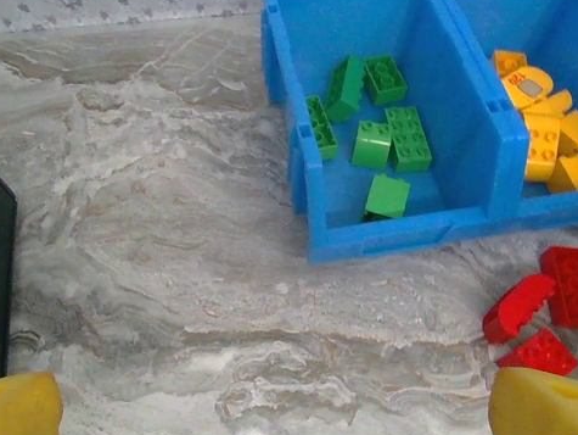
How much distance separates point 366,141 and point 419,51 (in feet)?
0.335

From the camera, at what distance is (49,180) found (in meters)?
0.444

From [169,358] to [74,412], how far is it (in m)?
0.078

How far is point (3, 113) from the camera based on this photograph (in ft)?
1.584

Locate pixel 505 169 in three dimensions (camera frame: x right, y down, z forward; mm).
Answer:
(158, -35, 356)

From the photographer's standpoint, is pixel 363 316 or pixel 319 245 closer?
pixel 319 245

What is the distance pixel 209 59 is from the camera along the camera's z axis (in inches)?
20.91

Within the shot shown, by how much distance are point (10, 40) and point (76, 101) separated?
13.6 centimetres

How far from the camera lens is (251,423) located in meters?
0.349

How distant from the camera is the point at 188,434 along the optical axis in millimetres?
344

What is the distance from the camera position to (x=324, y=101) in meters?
0.493

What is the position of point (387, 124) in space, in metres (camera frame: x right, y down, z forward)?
(0.091, -0.085, 0.446)

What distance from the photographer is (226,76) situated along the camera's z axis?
0.519 meters

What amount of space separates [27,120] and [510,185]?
1.503 feet

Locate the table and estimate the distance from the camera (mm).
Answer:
[177,291], 397 mm

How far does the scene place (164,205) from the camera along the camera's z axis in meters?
0.436

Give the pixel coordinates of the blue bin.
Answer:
[419,235]

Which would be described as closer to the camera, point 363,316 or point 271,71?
point 363,316

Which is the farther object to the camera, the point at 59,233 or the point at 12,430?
the point at 59,233
